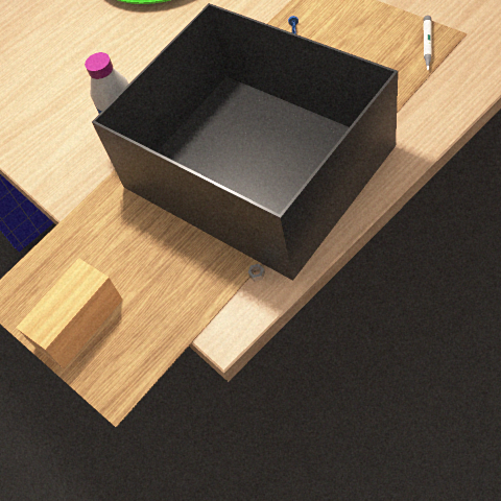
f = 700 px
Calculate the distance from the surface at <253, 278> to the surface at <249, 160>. 0.171 m
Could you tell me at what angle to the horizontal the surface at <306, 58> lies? 90 deg
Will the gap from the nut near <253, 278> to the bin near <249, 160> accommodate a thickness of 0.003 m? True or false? true
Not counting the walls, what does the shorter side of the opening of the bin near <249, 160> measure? 0.212 m
